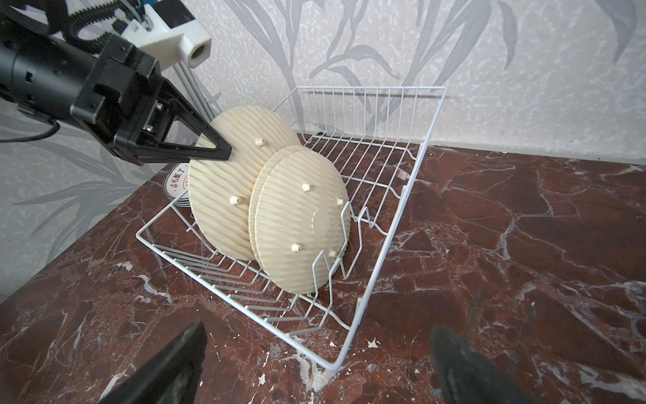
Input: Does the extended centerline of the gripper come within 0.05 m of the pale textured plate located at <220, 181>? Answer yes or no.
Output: no
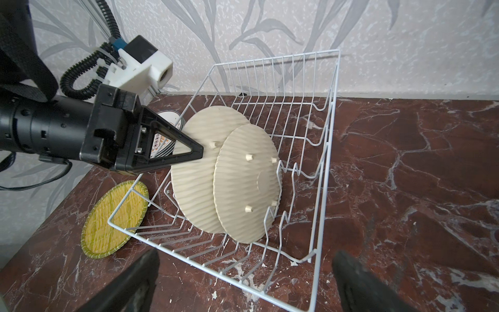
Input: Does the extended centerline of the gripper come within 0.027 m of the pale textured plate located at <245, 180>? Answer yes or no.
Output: no
